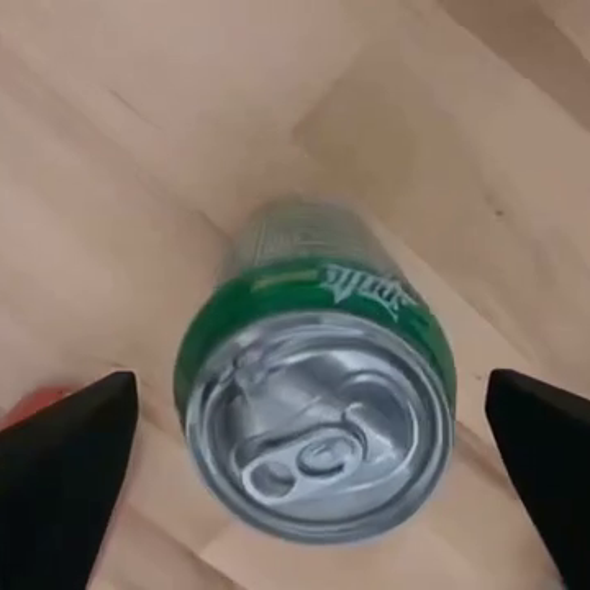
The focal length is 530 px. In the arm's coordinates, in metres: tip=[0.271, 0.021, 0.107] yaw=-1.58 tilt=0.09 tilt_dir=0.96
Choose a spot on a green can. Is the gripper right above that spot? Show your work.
Green can: at (317, 412)
Where the gripper would land: (319, 389)
Error right in the image ≈ -0.001 m
Error up in the image ≈ 0.002 m
Image right, in the arm's axes = (cos(yaw), sin(yaw)) = (cos(-1.58), sin(-1.58)) = (-0.009, -1.000)
Image up, in the arm's axes = (-sin(yaw), cos(yaw)) = (1.000, -0.009)
Move = error right × image right + error up × image up = -0.001 × (-0.009, -1.000) + 0.002 × (1.000, -0.009) = (0.002, 0.001) m
New position = tip + move = (0.271, 0.021) + (0.002, 0.001) = (0.273, 0.022) m
Length of the move = √(0.002² + 0.001²) = 0.002 m
Lined up (within 0.02 m)? 0.002 < 0.02, so yes
